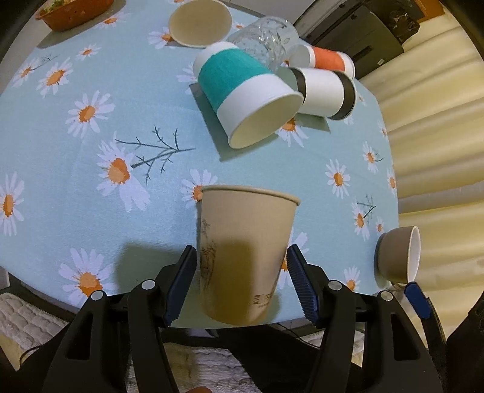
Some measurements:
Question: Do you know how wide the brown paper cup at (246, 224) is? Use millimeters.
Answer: 50

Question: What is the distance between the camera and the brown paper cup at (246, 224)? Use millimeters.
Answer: 94

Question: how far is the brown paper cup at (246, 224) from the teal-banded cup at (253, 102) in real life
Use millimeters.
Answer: 80

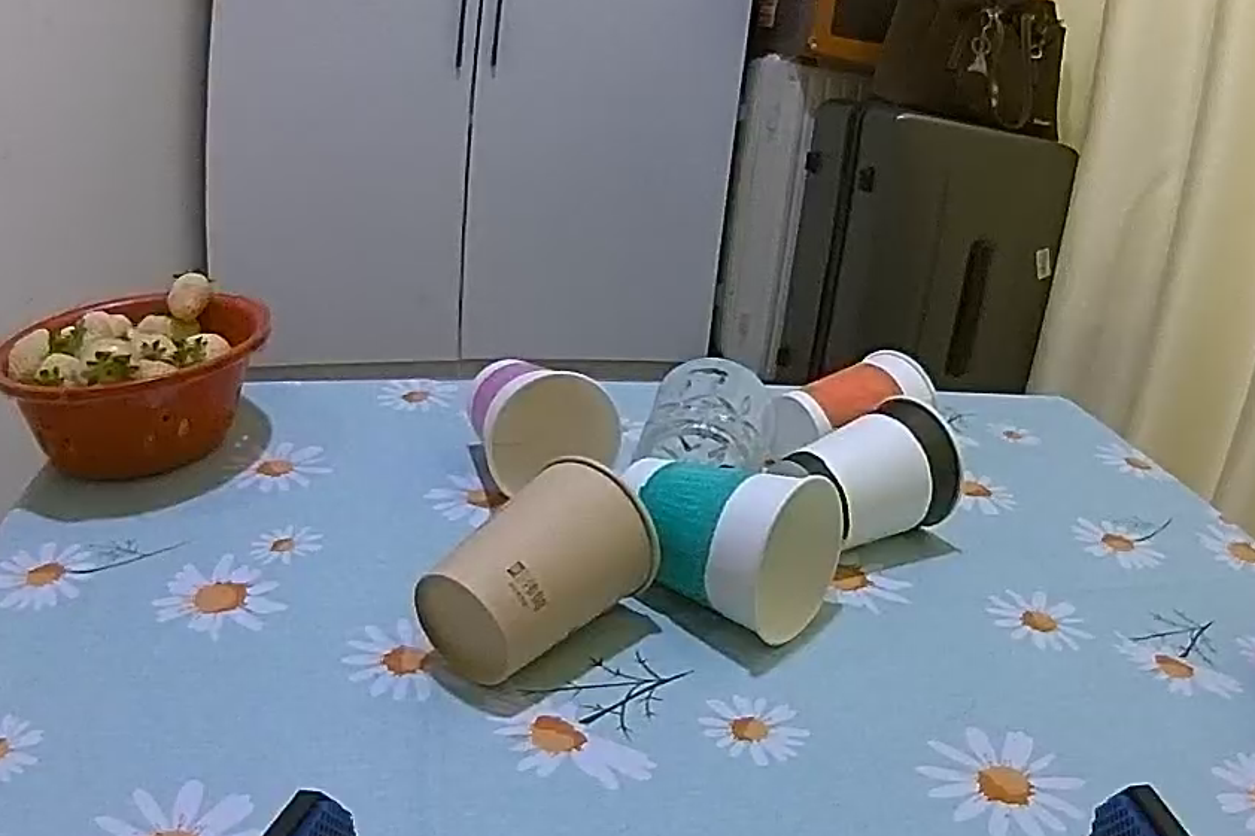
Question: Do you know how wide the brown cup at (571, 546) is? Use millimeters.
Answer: 57

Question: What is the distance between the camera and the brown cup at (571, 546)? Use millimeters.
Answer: 361

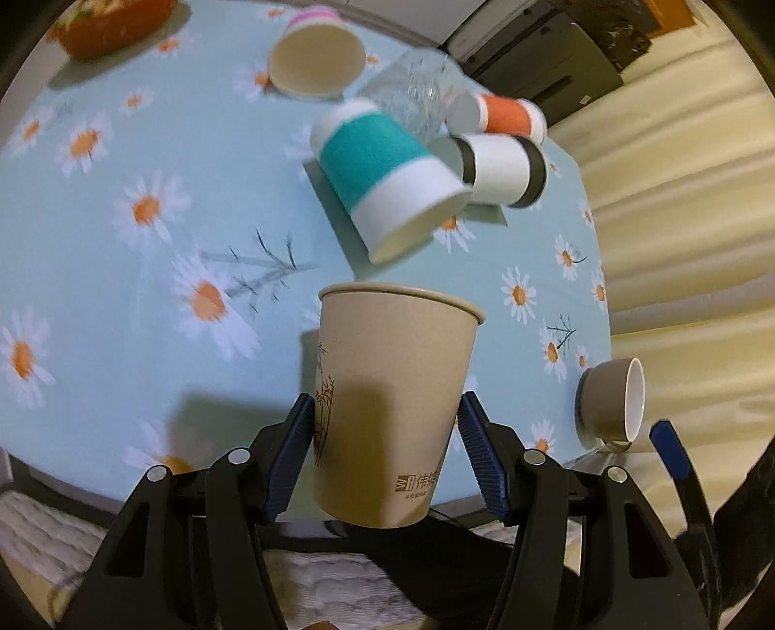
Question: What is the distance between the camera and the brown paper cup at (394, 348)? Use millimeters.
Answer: 93

